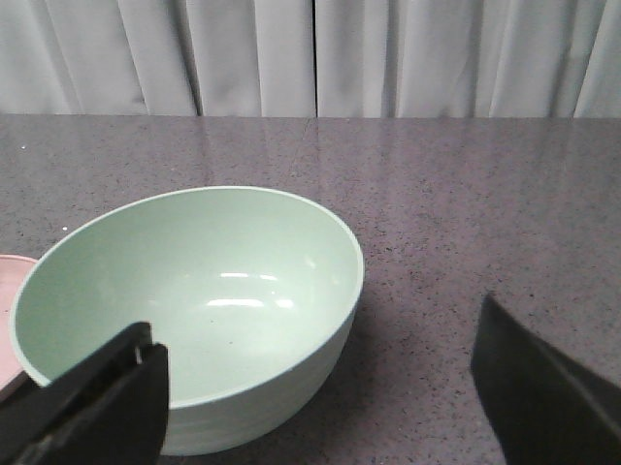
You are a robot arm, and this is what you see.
Please tell me the depth of the surface at x=16, y=29 as seen from the camera.
761 mm.

distance from camera to the surface at x=177, y=354?
342 mm.

Judging from the image, how far is the surface at x=118, y=131 from the surface at x=58, y=323?
523 mm.

What distance is the surface at x=619, y=136 from the camera at?
666 mm.

Find how much deeper the surface at x=118, y=131 is than the surface at x=58, y=323 in this image.
460 mm.

What distance separates the surface at x=575, y=294 from the surface at x=16, y=29?
855 mm.

distance camera the surface at x=542, y=61
688 mm.

What is the depth value of the surface at x=575, y=294?
396 mm.

